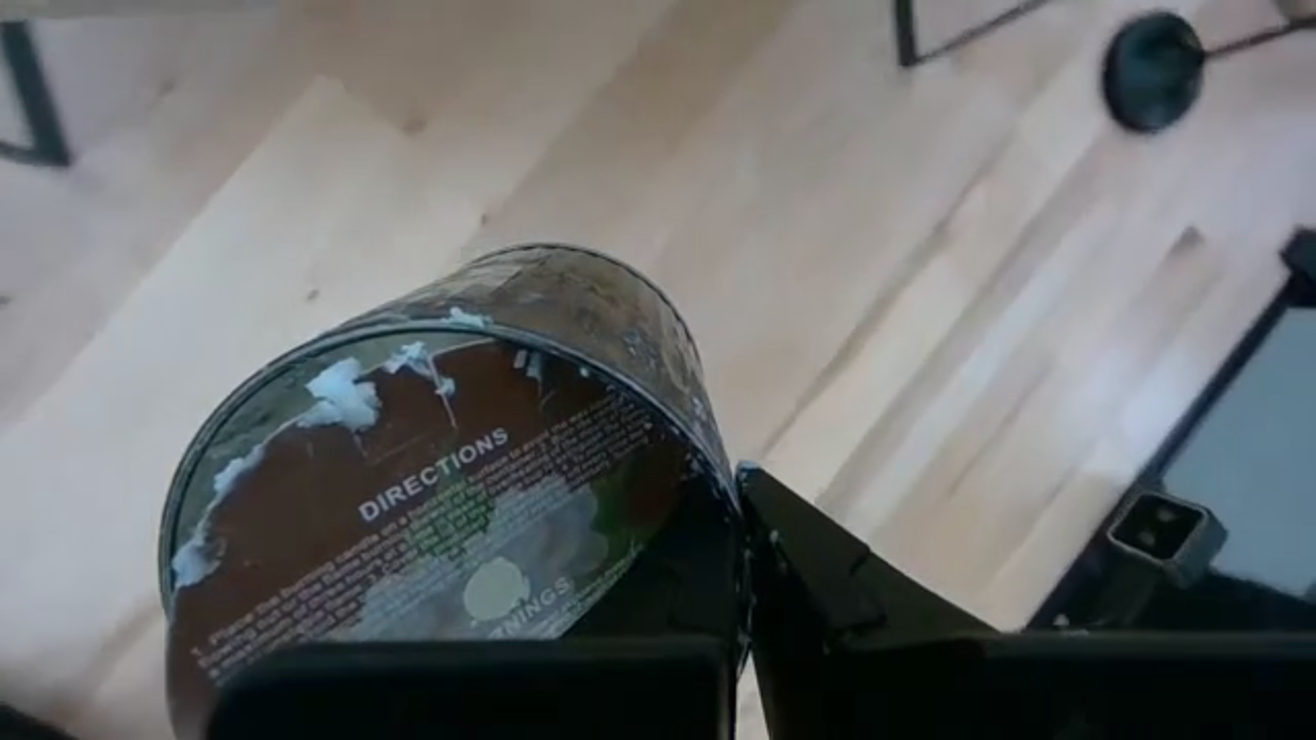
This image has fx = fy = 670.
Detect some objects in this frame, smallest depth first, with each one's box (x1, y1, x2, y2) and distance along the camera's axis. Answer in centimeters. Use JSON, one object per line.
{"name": "black round base", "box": [1102, 12, 1207, 134], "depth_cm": 38.5}
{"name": "black metal frame", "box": [1028, 230, 1316, 629], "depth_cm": 44.0}

